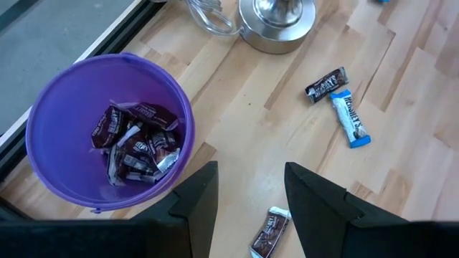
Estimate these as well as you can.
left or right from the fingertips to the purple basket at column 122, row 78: left
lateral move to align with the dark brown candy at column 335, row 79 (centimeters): 15.4 to the right
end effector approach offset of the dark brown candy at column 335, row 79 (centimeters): 27.9
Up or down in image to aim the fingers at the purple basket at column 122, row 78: up
